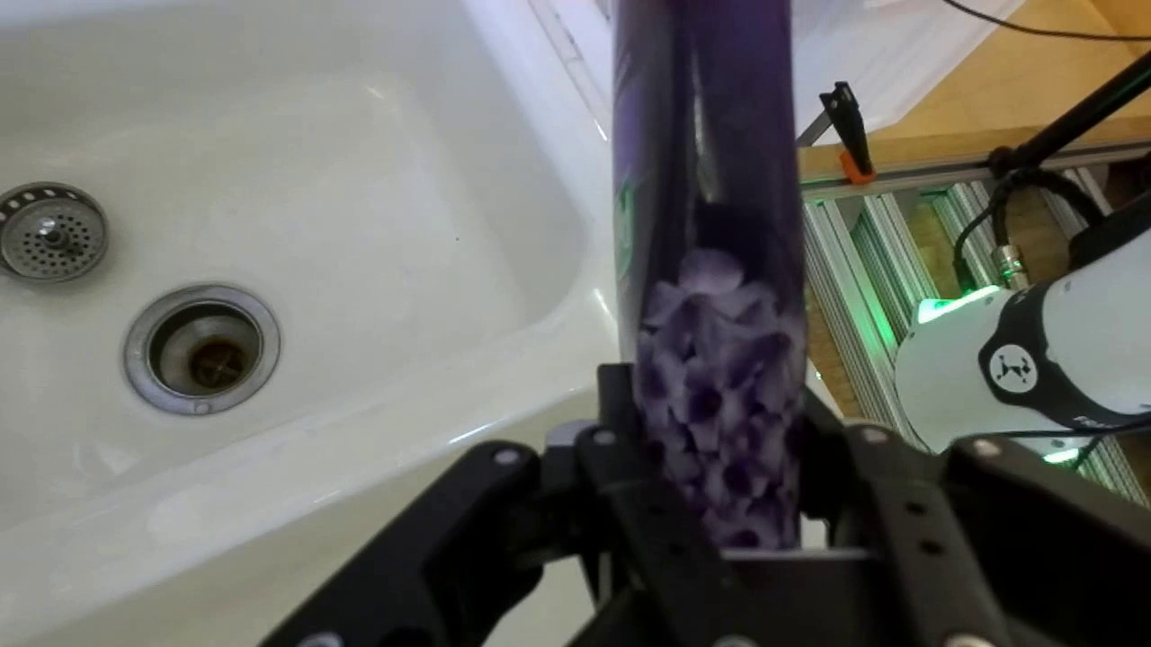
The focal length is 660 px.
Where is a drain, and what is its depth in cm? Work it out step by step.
Position in the image: (201, 349)
Endpoints: (202, 286), (202, 414)
Size in pixels = 414 - 286 = 128 px
True size: about 10.8 cm
Distance = focal length * true size / size in pixels = 660 * 10.8 / 128 = 55.7 cm
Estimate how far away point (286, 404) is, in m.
0.546
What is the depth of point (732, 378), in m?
0.126
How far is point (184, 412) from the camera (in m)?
0.526
